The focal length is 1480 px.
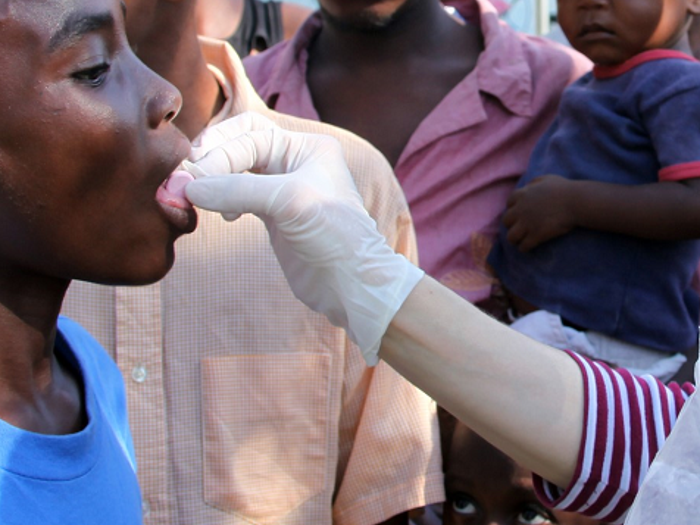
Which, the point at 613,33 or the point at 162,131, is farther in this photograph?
the point at 613,33

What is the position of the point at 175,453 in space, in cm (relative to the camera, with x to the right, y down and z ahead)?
(-23, 26, 205)

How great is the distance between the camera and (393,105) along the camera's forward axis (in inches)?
109

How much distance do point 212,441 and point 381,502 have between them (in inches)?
10.0

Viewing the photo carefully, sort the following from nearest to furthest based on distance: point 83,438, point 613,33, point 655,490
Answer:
point 655,490, point 83,438, point 613,33

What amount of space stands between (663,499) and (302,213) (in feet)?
2.00

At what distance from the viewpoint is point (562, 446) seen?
1813 millimetres

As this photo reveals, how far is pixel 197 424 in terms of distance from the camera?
205cm

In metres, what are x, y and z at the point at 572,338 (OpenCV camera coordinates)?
(0.38, 0.13, 2.52)

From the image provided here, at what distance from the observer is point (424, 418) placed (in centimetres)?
213

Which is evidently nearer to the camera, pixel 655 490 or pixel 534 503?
pixel 655 490

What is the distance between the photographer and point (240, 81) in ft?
7.59

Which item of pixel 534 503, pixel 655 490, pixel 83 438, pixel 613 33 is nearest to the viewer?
pixel 655 490

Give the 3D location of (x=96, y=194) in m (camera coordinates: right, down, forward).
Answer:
(-0.27, -0.07, 1.60)

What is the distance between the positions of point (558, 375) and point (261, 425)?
0.45 meters

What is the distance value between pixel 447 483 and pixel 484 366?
24.5 inches

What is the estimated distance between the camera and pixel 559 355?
1858mm

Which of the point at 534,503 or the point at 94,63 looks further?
the point at 534,503

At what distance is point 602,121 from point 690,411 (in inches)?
51.9

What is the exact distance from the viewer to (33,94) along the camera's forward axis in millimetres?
1553

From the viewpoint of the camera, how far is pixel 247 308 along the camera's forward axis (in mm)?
2080

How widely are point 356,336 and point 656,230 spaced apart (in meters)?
0.90

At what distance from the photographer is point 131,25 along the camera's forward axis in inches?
84.6
